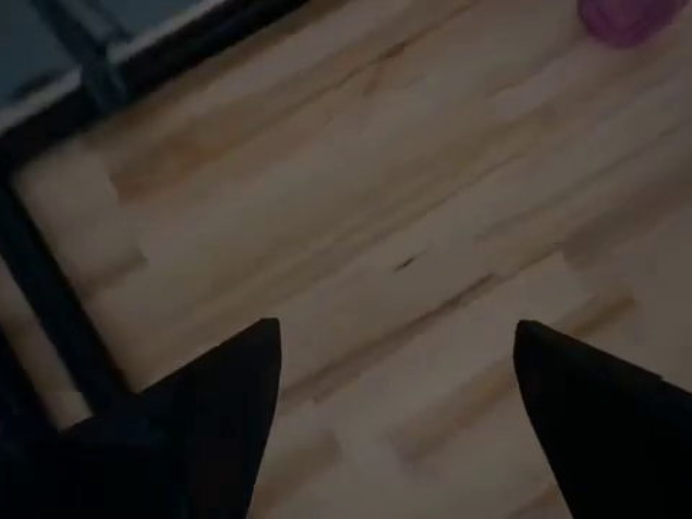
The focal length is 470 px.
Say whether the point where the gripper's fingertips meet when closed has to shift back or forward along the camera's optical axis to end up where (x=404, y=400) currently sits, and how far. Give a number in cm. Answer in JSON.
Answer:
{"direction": "forward", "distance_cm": 21.5}

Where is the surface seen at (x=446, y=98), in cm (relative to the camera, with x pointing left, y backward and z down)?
(-7.5, -34.6, -12.0)

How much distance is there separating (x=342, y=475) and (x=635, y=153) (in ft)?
1.04

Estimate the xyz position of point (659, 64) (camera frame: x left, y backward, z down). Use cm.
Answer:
(-24.0, -34.7, -14.9)

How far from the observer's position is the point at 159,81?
345 millimetres

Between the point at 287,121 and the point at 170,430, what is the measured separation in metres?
0.31

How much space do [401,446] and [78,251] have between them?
26.6cm

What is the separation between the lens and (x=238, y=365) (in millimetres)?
80

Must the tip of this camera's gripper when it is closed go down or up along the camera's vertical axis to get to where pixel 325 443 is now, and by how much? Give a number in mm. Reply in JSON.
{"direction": "down", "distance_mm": 107}

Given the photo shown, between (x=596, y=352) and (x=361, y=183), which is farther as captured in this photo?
(x=361, y=183)

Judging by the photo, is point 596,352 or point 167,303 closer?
point 596,352

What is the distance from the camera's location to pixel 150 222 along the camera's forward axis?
33.8 centimetres

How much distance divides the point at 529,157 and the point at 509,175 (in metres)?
0.02

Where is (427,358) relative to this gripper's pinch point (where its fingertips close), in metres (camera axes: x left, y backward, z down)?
(-0.044, -0.218, 0.049)

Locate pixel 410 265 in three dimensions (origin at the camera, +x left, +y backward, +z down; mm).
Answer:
(-46, -333, 5)

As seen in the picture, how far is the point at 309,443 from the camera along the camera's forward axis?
322 millimetres

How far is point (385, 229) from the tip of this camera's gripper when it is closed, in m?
0.23

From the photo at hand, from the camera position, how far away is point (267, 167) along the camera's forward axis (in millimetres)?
341

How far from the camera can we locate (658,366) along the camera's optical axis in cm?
32.4

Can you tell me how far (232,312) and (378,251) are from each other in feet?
0.36

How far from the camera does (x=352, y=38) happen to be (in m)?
0.35

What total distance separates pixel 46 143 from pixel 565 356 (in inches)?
14.56

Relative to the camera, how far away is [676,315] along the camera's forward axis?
0.33 meters

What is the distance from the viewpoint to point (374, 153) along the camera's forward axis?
1.121 ft
